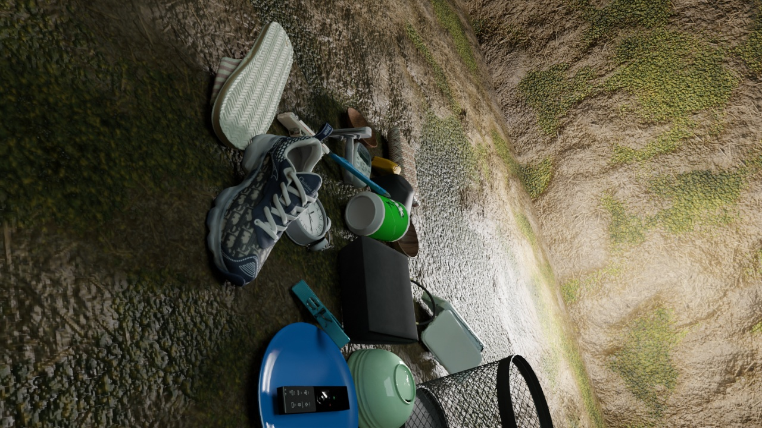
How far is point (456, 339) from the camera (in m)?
1.206
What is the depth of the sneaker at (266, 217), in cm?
77.7
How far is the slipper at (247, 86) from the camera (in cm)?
88.8
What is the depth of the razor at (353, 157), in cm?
111.8
